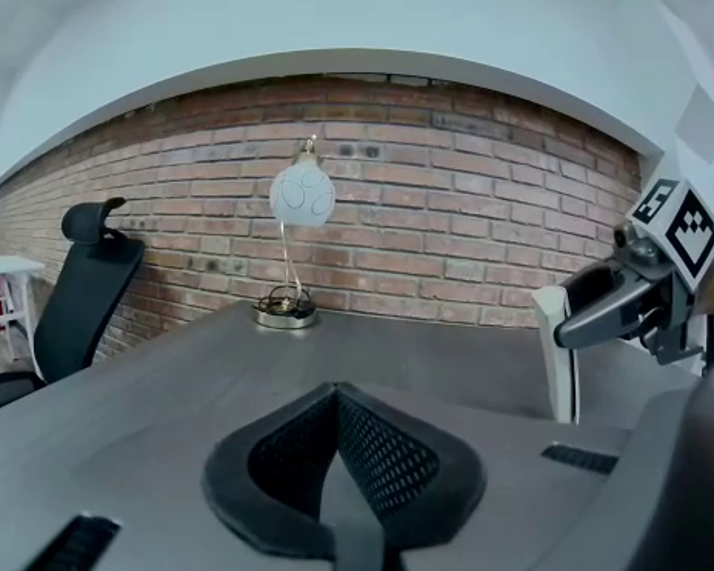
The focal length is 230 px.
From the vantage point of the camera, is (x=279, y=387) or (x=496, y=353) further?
(x=496, y=353)

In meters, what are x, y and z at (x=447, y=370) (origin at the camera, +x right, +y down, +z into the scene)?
(0.149, 0.140, 0.368)

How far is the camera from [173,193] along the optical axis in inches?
23.40

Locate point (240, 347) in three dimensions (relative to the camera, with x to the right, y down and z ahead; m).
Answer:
(-0.195, 0.107, 0.361)

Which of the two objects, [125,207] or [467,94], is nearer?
[467,94]

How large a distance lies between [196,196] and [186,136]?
0.743 ft

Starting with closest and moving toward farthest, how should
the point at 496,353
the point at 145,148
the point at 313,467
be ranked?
the point at 313,467 → the point at 496,353 → the point at 145,148

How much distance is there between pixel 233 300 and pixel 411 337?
51.3cm

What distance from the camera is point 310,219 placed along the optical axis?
409mm

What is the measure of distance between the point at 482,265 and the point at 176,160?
1006mm

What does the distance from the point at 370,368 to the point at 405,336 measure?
0.577 feet

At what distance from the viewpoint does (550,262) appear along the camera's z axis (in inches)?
23.32

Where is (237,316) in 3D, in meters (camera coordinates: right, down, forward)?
(-0.273, 0.074, 0.494)

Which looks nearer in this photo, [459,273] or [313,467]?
[313,467]

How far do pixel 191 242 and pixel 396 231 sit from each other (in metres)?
0.622

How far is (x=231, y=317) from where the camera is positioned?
47.8 cm

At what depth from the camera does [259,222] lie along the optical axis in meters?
0.602

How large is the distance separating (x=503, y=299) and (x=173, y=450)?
749mm

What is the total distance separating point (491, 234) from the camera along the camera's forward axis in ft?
1.928

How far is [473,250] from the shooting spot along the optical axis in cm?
59.5

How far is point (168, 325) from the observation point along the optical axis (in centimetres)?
66.6

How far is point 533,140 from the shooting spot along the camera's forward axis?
21.15 inches

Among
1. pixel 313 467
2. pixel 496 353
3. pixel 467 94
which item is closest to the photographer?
pixel 313 467
